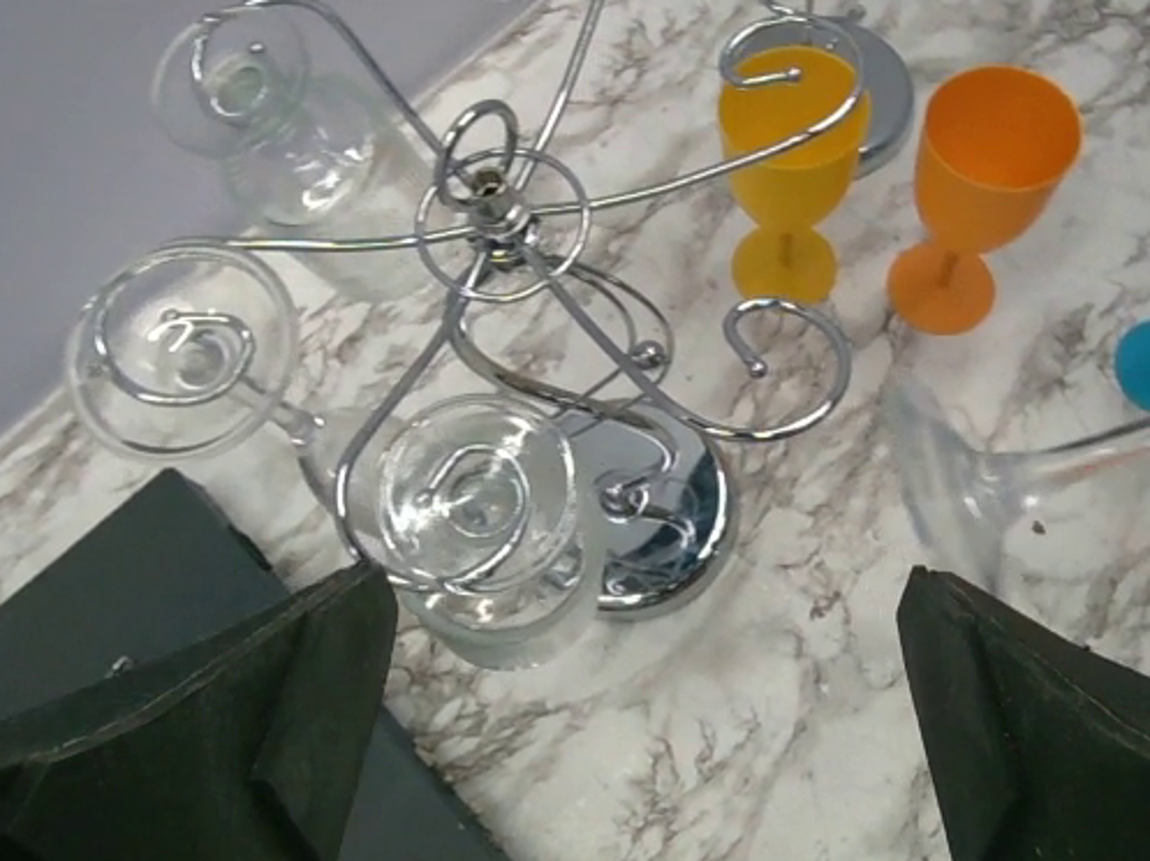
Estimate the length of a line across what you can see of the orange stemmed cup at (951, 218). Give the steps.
Physical size ≈ 17.8 cm
Edge pixels: (898, 312), (1033, 75)
Size in the image = √((1033 - 898)² + (312 - 75)²) = 273 px
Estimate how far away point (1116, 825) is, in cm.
8.0
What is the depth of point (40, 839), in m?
0.07
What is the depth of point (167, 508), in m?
0.57
